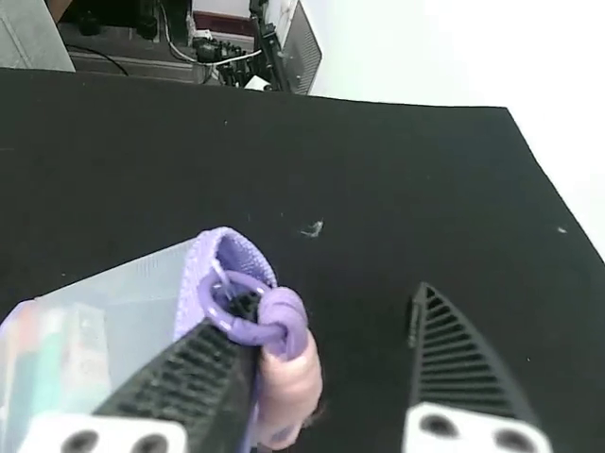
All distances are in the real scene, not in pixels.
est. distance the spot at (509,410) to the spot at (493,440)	0.9 cm
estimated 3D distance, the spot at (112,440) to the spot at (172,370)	2.0 cm
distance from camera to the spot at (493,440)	7.5 cm
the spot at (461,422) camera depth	7.8 cm
